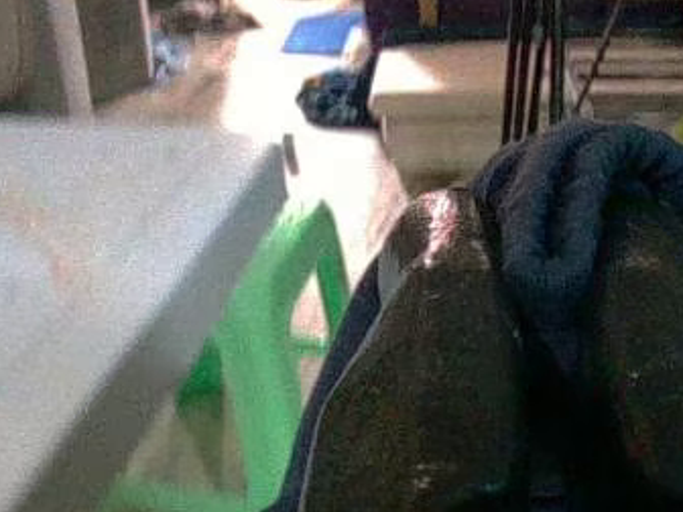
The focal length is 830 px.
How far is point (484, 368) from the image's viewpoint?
0.207ft

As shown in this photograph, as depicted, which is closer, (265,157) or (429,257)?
(429,257)

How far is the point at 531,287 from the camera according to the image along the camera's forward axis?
7.0cm

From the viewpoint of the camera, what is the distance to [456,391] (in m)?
0.062

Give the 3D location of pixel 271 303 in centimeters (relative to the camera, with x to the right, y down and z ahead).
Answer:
(-7.5, 5.2, 95.0)

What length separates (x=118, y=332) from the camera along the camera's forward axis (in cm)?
33.1

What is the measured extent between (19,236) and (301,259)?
0.669m

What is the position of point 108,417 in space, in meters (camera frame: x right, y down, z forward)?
(-0.083, 0.058, 0.322)

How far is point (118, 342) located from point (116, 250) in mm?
59

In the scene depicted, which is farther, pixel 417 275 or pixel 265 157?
pixel 265 157

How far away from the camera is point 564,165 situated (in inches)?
3.23

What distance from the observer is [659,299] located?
2.58 inches

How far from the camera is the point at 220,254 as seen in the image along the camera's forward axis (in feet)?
1.321

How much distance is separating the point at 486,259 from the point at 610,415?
0.065 ft

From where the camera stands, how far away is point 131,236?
1.262 feet

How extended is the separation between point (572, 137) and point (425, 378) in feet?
0.116

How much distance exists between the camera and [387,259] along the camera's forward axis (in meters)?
0.085

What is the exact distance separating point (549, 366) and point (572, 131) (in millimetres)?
29

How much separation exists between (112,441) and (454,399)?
0.283 metres

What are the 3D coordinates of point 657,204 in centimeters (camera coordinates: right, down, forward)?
(3.2, -0.5, 8.1)

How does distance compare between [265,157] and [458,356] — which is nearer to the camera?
[458,356]
